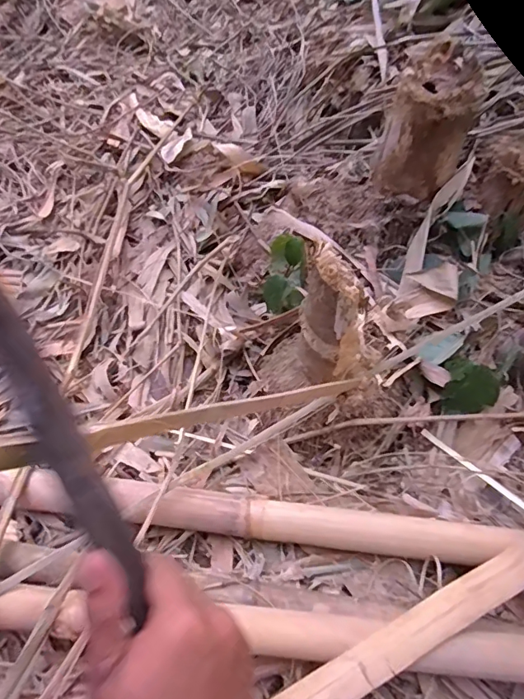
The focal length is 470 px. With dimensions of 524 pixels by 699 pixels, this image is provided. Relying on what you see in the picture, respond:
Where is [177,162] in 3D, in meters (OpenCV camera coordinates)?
(-0.195, -0.431, 1.093)

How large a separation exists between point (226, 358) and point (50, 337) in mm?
296

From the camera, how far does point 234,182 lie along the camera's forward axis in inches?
41.20

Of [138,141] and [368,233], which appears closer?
[368,233]

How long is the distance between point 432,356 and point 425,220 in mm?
241

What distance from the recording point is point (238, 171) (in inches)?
41.38

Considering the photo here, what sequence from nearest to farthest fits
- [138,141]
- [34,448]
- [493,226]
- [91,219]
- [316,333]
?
[34,448] < [316,333] < [493,226] < [91,219] < [138,141]

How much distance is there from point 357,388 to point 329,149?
0.67 m

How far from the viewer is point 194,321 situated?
2.726ft

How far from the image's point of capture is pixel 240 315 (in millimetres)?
848

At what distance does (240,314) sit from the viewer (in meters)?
0.85

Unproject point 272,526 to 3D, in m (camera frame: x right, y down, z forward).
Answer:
(0.012, 0.208, 0.559)

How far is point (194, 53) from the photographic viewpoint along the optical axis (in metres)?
1.50

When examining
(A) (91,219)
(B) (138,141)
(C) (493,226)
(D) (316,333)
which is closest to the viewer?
(D) (316,333)

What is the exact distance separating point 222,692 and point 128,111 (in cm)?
123.9

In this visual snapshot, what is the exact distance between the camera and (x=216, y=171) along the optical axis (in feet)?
3.50

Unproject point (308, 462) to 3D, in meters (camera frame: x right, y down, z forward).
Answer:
(0.064, 0.155, 0.650)

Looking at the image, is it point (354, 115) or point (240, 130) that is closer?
point (354, 115)

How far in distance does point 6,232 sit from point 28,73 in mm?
662

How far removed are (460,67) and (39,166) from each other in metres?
0.86

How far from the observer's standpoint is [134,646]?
0.24 metres

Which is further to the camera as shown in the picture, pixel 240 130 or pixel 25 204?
pixel 240 130

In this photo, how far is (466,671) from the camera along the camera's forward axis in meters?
0.44
